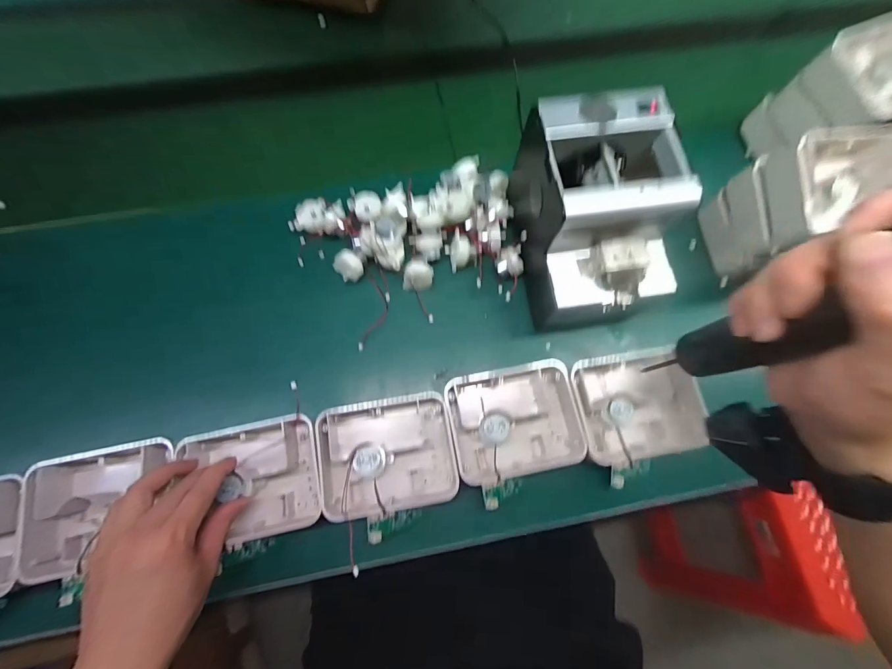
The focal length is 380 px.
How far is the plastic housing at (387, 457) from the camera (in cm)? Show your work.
Endpoints: (319, 468), (454, 446)
Actual size ~ 13.5 cm
Size in the image = sqrt((454 - 319)**2 + (468 - 446)**2) = 137 px
Depth = focal length * actual size / size in the image = 380 * 13.5 / 137 = 37.4 cm
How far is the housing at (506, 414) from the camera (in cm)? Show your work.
Endpoints: (452, 435), (578, 410)
Actual size ~ 13.2 cm
Size in the image = sqrt((578 - 452)**2 + (435 - 410)**2) = 128 px
Depth = focal length * actual size / size in the image = 380 * 13.2 / 128 = 39.2 cm
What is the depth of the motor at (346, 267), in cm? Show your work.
Endpoints: (348, 249), (348, 282)
Actual size ~ 3.8 cm
Size in the image = 282 - 249 = 33 px
Depth = focal length * actual size / size in the image = 380 * 3.8 / 33 = 43.8 cm
